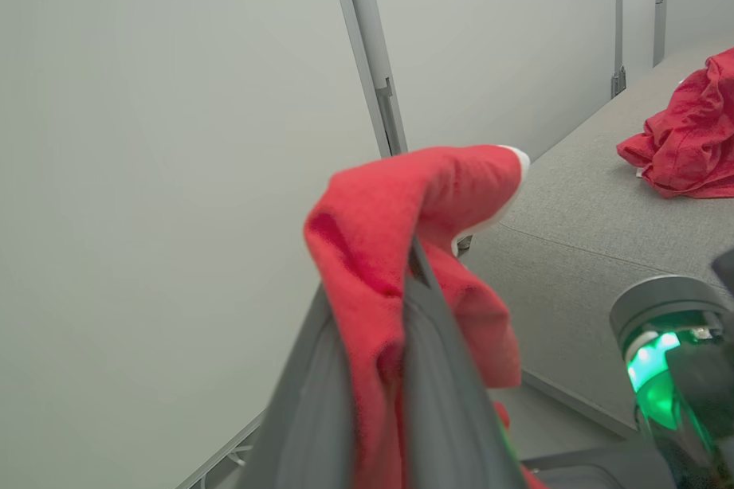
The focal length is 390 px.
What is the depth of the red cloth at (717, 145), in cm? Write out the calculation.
True size ≈ 14.4 cm
Opposite edges: (707, 60), (723, 197)
Apparent size = √((723 − 707)² + (197 − 60)²) = 138 px
Depth = focal length × true size / apparent size = 390 × 14.4 / 138 = 40.7 cm
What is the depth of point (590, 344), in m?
0.44
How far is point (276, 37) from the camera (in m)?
0.56
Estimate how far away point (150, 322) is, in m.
0.51
